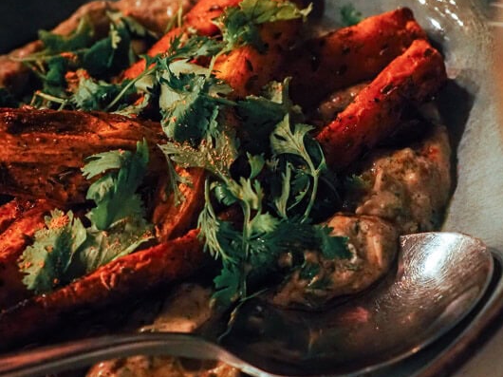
Operator: How far into the scene is the roasted carrot at (214, 7), counting from the camera in millimeters? Return JSON.
Robot: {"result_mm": 374}
Operator: Camera distance of the cilantro leaf at (253, 18) in millimeters? Return JSON.
Robot: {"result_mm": 347}
Operator: Can you tell how far the surface at (356, 264) is from the camera in millimeters? Return JSON.
Robot: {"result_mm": 318}
Operator: Where along the depth axis is the surface at (3, 216), counting from the camera in millimeters? Return JSON.
Robot: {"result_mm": 329}
Operator: How far from the camera would you say the surface at (259, 302) is in millimeters? Return JSON.
Robot: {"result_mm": 317}
Operator: Tell me the distance between the cilantro leaf at (253, 18) and the roasted carrot at (214, 7). Use millimeters. Return JSON.
Robot: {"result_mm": 30}
Operator: How far does the surface at (3, 216) sit from the surface at (242, 53) in millimeters? Return JSON.
Robot: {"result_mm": 76}
Operator: Estimate how far from the lens the surface at (242, 53) is. Use millimeters. Return JSON.
Robot: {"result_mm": 346}
